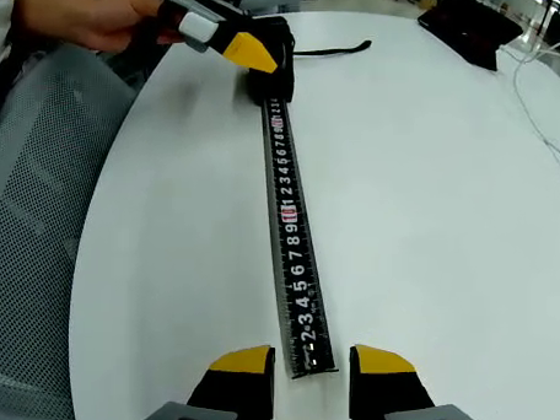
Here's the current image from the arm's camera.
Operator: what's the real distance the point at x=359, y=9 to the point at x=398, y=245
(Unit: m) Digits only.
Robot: 3.431
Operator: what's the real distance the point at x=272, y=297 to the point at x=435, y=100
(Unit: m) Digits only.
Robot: 0.283
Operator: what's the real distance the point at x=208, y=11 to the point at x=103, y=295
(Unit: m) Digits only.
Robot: 0.252
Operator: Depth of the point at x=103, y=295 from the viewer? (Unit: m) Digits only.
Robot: 0.165
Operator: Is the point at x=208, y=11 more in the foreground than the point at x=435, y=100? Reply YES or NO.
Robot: YES
